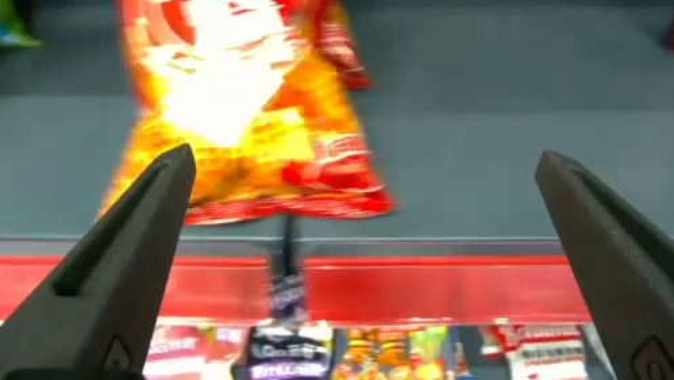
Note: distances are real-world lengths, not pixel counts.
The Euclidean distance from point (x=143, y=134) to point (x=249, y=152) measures 4.7 centimetres.
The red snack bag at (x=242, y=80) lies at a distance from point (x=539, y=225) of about 14.9 centimetres.
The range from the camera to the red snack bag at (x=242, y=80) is 17.9 centimetres.
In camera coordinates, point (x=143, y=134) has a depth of 18.6 centimetres.
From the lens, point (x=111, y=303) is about 7.6 centimetres away.
